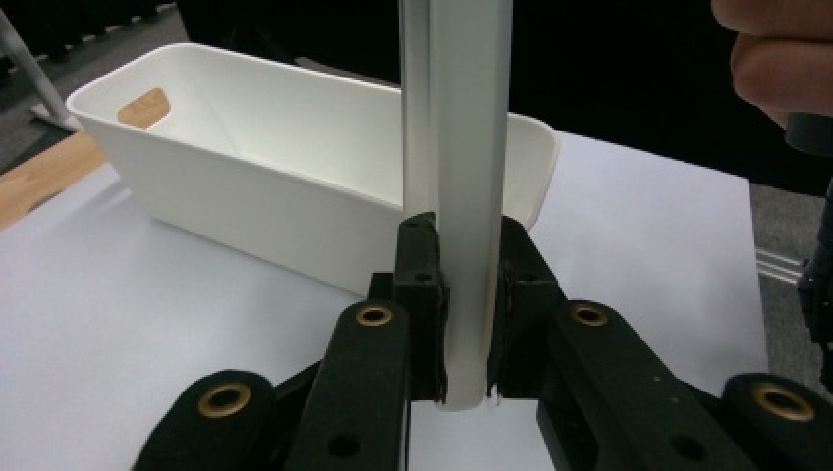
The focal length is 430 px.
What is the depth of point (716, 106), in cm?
58.5
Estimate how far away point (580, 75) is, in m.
0.65
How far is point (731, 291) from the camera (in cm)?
28.2
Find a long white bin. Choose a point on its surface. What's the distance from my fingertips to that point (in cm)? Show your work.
Where the fingertips would meet: pixel (452, 264), depth: about 11.4 cm
Long white bin: pixel (264, 167), depth: about 20.9 cm
Forward = object depth - fingertip depth = 20.9 - 11.4 = 9.5 cm
Right of the fingertips: about -8.4 cm
Down from the fingertips: about -4.1 cm
Distance = sqrt(forward^2 + right^2 + down^2) = sqrt(9.5^2 + (-8.4)^2 + (-4.1)^2) = 13.3 cm
